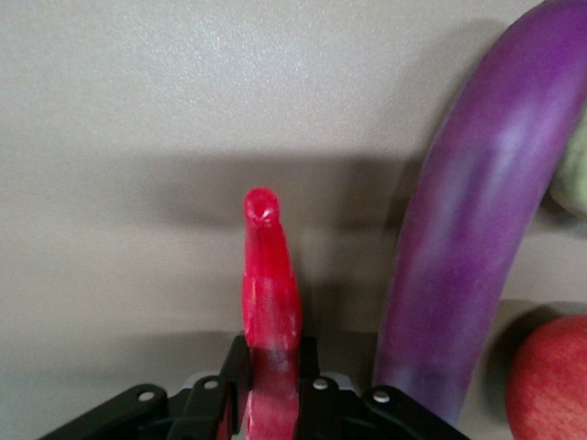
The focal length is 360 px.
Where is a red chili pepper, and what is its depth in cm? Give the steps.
Position in the image: (271, 293)
Edge pixels: (242, 313), (301, 313)
Span in the image = 301 - 242 = 59 px
Real span ≈ 2.3 cm
Depth = focal length × real span / span in the image = 360 × 2.3 / 59 = 14.0 cm
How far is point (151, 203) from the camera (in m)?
0.14
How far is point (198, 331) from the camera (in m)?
0.16
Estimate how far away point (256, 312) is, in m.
0.13
